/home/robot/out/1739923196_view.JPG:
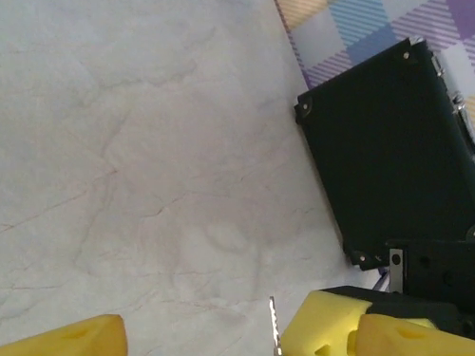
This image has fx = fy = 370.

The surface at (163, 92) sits forty centimetres from the camera.
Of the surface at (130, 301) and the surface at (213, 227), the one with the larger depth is the surface at (213, 227).
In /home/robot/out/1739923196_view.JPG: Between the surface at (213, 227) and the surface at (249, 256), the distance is six centimetres.
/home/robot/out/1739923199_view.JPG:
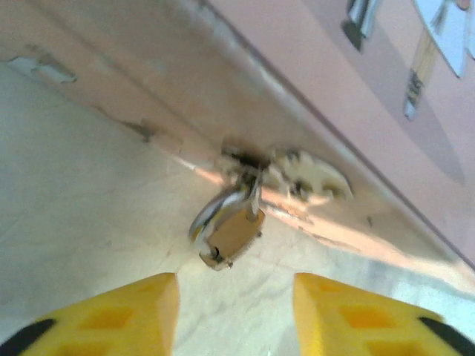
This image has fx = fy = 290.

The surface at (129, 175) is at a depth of eleven centimetres.
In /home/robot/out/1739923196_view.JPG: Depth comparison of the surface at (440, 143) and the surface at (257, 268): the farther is the surface at (440, 143).
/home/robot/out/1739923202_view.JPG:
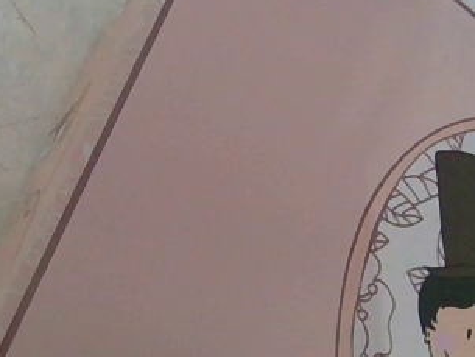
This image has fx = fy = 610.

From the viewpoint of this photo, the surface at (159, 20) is twelve centimetres away.
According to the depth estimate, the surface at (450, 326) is fourteen centimetres from the camera.
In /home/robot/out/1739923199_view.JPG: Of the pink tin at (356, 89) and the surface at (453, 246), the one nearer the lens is the pink tin at (356, 89).
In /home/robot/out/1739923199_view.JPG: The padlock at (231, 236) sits eleven centimetres from the camera.
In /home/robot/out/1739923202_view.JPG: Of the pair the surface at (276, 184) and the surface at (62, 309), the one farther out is the surface at (276, 184).
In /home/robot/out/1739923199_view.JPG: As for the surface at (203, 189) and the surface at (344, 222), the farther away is the surface at (203, 189).
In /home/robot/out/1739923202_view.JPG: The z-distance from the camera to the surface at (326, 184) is thirteen centimetres.
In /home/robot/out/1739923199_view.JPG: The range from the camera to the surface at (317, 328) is seven centimetres.
